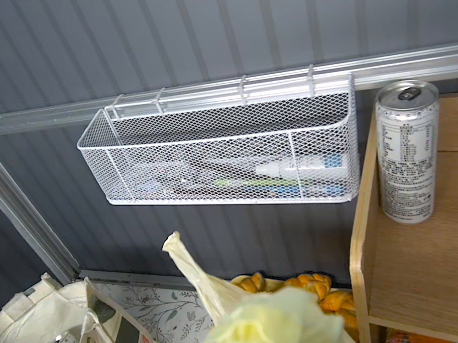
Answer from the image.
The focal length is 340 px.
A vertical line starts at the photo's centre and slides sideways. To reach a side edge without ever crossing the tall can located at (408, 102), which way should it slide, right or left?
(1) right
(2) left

(2)

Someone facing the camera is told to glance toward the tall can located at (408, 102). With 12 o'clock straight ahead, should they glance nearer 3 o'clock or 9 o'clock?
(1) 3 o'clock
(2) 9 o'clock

(2)

